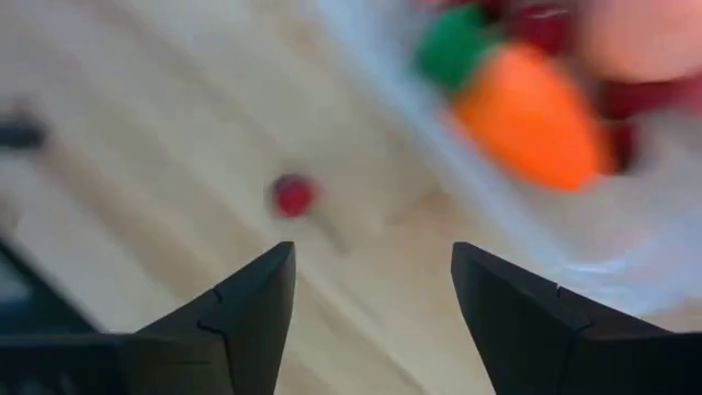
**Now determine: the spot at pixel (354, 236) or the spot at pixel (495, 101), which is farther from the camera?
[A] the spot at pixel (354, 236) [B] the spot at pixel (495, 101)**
A

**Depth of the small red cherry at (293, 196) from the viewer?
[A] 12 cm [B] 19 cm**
B

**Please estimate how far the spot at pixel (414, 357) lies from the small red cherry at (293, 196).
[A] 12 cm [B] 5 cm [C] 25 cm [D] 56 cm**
A

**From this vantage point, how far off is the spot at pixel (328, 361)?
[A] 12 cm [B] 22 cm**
B

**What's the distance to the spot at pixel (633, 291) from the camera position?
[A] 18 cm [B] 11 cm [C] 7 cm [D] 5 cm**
A

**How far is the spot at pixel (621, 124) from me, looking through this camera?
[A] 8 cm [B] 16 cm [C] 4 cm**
B

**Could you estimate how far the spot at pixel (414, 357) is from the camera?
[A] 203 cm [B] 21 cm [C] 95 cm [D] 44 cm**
B

